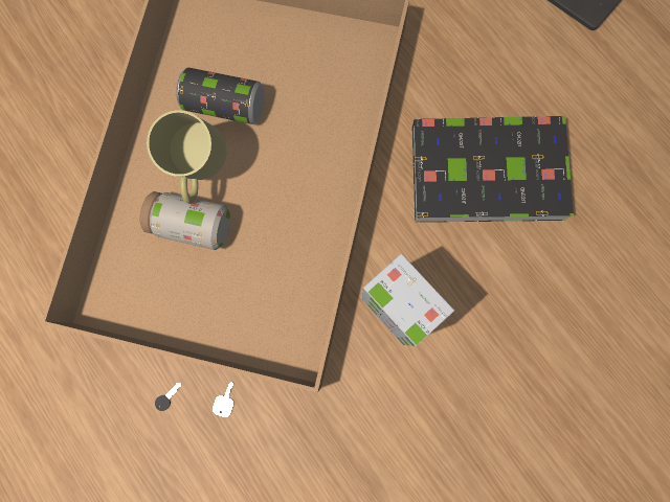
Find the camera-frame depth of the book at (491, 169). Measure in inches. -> 30.6 inches.
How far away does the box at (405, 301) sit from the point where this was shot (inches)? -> 23.8 inches.
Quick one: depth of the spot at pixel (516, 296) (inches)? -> 30.5 inches.
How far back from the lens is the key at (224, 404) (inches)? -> 30.0 inches.
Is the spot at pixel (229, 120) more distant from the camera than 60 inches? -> No.
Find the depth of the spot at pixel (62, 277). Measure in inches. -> 29.2 inches.
